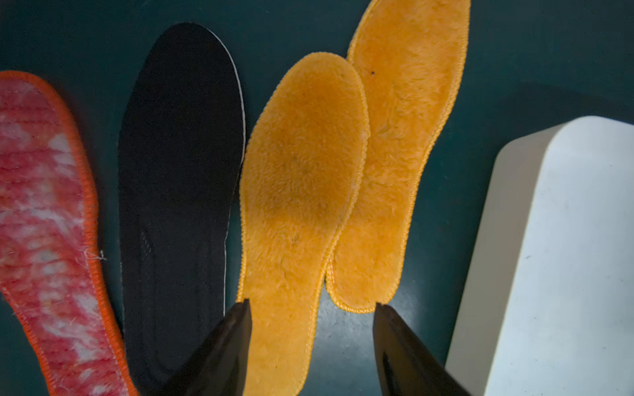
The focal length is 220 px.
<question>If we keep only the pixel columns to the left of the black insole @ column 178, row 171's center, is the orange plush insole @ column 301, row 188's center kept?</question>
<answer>No.</answer>
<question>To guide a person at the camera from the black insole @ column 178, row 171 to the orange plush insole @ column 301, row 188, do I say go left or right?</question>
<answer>Right.</answer>
